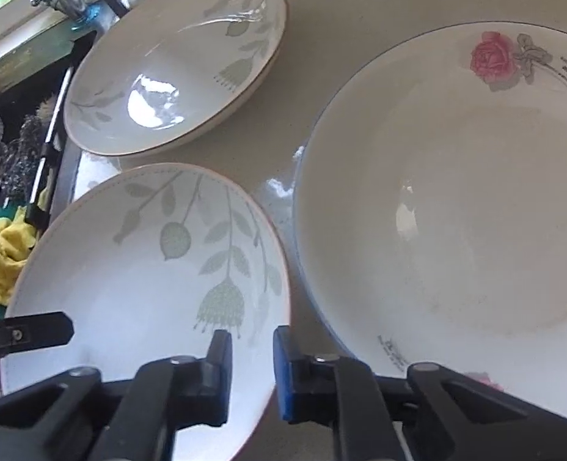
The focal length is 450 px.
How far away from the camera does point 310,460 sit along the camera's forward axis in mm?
186

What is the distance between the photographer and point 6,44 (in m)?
0.532

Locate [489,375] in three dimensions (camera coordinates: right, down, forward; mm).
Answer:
(86, 59, 165)

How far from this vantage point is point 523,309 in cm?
18.0

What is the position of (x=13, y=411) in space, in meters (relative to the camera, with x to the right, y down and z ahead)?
(-0.048, 0.033, 0.066)

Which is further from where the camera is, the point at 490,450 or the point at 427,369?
the point at 427,369

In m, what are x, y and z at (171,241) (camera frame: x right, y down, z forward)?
(-0.065, 0.007, 0.257)

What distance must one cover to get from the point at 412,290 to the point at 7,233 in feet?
1.343

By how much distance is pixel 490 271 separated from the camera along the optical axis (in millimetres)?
193

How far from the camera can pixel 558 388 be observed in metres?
0.145

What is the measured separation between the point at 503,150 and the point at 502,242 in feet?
0.168

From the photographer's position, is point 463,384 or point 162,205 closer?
point 463,384

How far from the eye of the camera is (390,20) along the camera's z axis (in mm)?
287

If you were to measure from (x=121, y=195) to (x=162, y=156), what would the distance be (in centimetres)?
5.1

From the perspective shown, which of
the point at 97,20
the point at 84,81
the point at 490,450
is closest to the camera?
the point at 490,450

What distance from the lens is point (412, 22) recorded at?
281 millimetres

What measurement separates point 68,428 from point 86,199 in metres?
0.219

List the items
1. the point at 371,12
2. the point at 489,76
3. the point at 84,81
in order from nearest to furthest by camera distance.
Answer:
the point at 489,76, the point at 371,12, the point at 84,81

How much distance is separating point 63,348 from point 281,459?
148mm

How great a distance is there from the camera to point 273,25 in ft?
0.944

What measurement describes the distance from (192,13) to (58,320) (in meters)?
0.270

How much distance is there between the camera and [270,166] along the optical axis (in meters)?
0.266

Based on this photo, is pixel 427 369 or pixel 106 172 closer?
pixel 427 369
